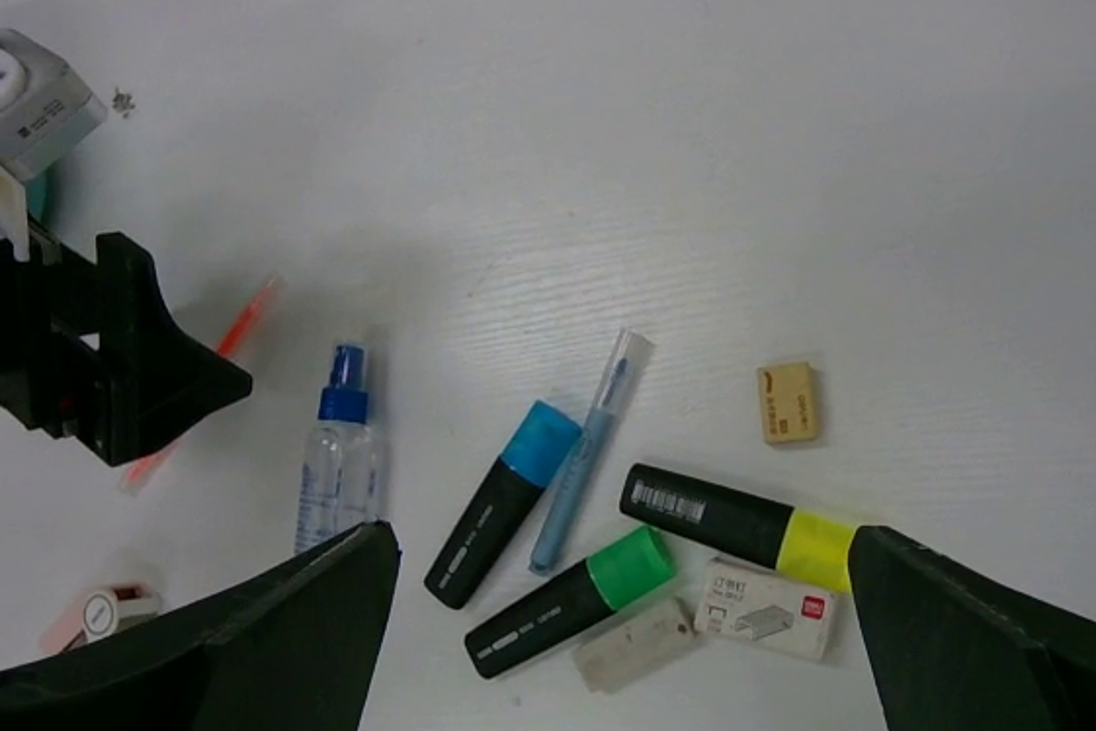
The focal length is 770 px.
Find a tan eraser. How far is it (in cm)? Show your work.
Pixel: (788, 386)
Opposite edges: (784, 366), (793, 440)
Span in the image = √((793 - 784)² + (440 - 366)²) = 75 px
True span ≈ 3.1 cm
Distance = focal length · true span / span in the image = 770 · 3.1 / 75 = 31.8 cm
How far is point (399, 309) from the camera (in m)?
0.390
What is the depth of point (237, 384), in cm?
39.0
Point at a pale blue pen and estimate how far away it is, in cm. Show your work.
Pixel: (632, 352)
Opposite edges: (537, 574), (638, 335)
Span in the image = √((638 - 537)² + (574 - 335)²) = 259 px
True span ≈ 11.9 cm
Distance = focal length · true span / span in the image = 770 · 11.9 / 259 = 35.4 cm
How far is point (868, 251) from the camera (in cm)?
32.7
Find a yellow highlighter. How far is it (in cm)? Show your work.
Pixel: (784, 538)
Opposite edges: (731, 556), (751, 495)
Span in the image = √((751 - 731)² + (556 - 495)²) = 64 px
True span ≈ 2.7 cm
Distance = focal length · true span / span in the image = 770 · 2.7 / 64 = 32.5 cm
